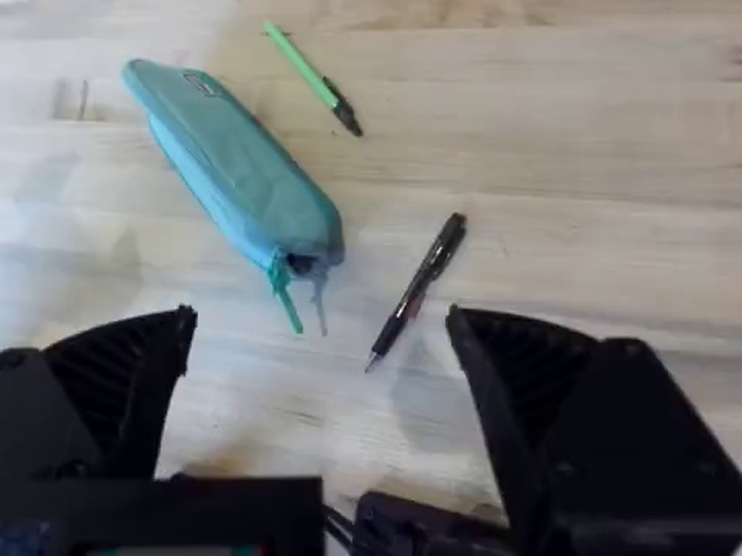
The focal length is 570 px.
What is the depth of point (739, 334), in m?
0.377
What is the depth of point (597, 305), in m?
0.407
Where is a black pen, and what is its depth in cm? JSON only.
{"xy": [422, 289], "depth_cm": 44.6}
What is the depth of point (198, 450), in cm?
50.3
